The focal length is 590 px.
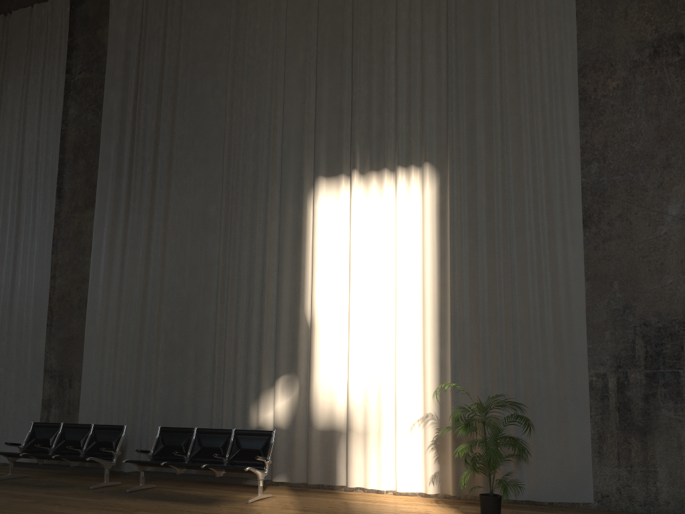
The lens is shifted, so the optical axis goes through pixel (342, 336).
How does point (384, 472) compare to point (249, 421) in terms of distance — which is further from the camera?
point (249, 421)

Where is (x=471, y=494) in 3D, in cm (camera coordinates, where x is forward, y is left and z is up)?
(728, -160, -195)

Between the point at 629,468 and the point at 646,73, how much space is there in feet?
15.8

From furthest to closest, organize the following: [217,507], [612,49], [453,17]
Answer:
1. [453,17]
2. [612,49]
3. [217,507]

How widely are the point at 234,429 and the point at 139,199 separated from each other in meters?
4.48

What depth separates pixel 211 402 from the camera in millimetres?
8824

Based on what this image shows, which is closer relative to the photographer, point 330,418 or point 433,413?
point 433,413

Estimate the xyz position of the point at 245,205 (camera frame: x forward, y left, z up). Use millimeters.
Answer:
(8934, 1479, 1996)

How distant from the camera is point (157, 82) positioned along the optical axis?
9.83 m

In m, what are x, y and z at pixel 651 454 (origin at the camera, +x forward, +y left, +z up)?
(6.74, -3.55, -1.35)

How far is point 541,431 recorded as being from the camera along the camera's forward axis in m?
7.06

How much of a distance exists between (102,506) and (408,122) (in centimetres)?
624

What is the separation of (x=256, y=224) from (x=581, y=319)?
4.75 meters

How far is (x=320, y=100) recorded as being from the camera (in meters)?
8.65

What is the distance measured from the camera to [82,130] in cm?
1061

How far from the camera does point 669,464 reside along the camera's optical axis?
262 inches

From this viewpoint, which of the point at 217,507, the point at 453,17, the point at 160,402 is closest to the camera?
the point at 217,507

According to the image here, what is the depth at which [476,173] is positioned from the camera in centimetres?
769

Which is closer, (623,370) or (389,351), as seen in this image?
(623,370)

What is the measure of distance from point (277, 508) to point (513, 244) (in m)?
4.32

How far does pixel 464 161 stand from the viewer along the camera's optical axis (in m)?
7.79

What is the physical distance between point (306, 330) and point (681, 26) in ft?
19.9

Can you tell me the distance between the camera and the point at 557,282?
23.5 feet
